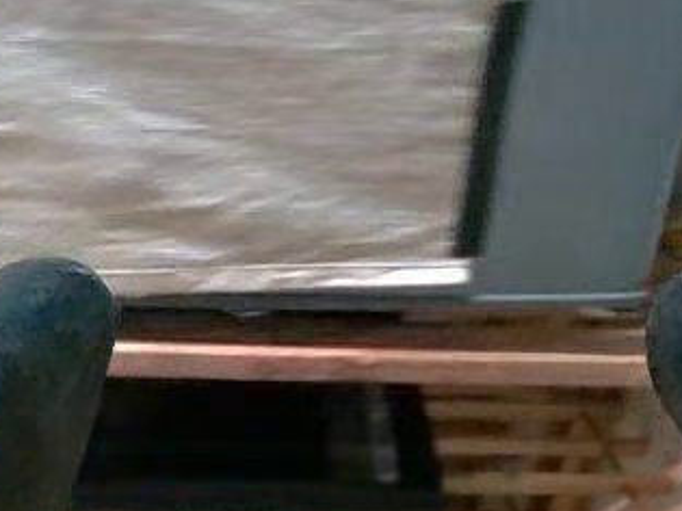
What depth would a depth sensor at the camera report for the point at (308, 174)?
The camera depth at the point at (308, 174) is 384 mm.

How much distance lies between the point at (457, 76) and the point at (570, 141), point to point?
The point at (457, 76) and the point at (570, 141) are 64 mm apart.

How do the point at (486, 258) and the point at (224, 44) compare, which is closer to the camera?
Out of the point at (486, 258) and the point at (224, 44), closest to the camera is the point at (224, 44).

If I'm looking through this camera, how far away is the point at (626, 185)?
The distance from the camera to the point at (626, 185) is 415 mm.

